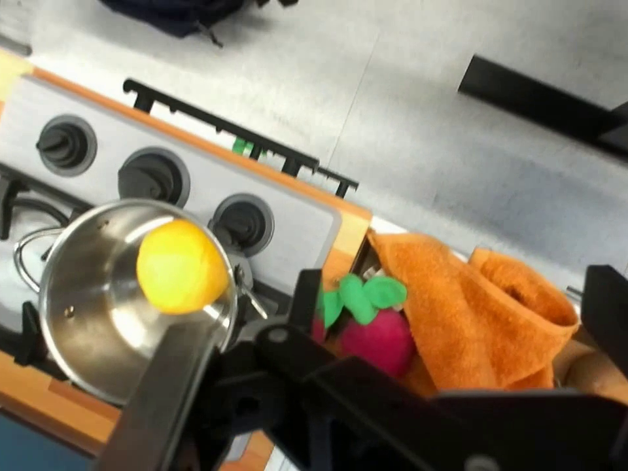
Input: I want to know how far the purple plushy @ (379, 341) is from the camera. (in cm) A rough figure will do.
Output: 36 cm
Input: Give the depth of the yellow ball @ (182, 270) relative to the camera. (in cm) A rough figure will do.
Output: 30 cm
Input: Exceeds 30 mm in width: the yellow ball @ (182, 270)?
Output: yes
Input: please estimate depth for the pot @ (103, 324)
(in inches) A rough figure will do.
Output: 13 in
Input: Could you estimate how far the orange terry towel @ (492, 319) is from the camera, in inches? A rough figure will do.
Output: 14 in
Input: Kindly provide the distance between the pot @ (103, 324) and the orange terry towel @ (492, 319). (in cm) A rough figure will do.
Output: 28 cm
